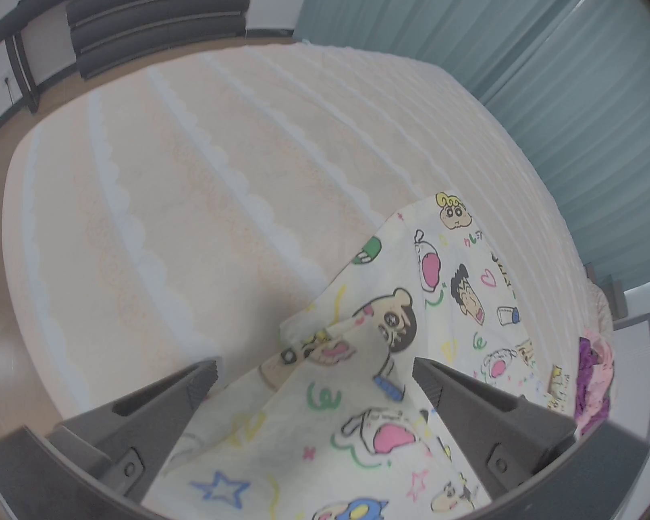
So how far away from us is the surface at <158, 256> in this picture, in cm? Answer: The depth is 10.0 centimeters.
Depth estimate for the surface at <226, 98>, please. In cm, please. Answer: That's 16.6 centimeters.
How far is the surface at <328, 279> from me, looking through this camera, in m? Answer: Its depth is about 0.135 meters.
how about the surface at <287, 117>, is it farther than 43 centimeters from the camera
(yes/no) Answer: No
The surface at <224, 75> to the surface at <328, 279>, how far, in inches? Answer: Somewhere around 10.4 inches.
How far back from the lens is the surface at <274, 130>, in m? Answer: 0.168 meters.
